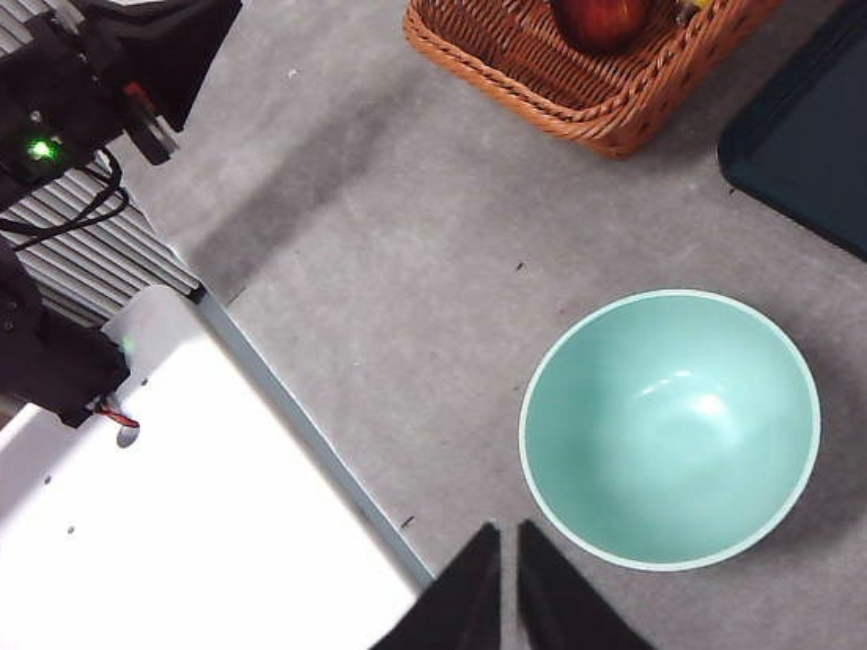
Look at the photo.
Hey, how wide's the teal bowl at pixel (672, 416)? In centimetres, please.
It measures about 11.8 centimetres.

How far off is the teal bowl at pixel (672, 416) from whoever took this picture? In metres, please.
I'd estimate 0.340 metres.

